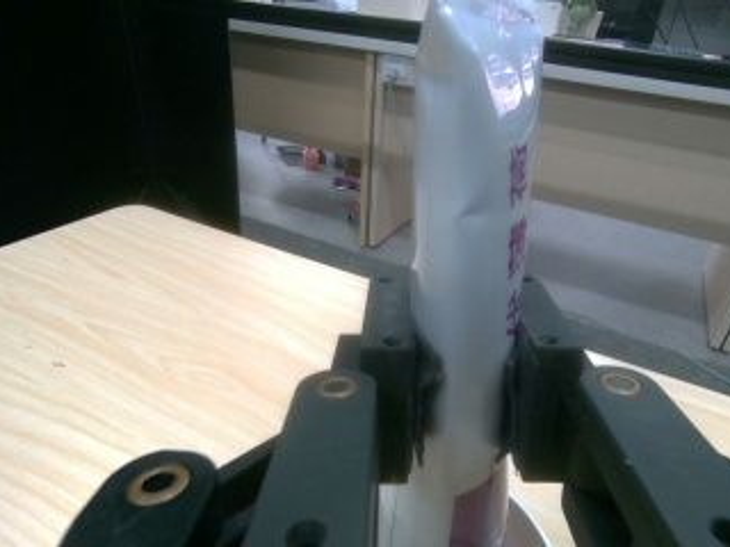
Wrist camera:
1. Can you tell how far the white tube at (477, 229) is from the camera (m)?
0.07
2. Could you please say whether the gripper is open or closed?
Closed around an object.
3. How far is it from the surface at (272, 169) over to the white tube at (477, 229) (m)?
2.46
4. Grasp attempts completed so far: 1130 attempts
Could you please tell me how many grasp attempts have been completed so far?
So far, 1130 grasp attempts have been completed.
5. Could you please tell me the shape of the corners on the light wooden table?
The table corner that can be seen is rounded.
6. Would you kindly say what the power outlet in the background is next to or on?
The outlet is on the beige desk panel, just under the desktop.
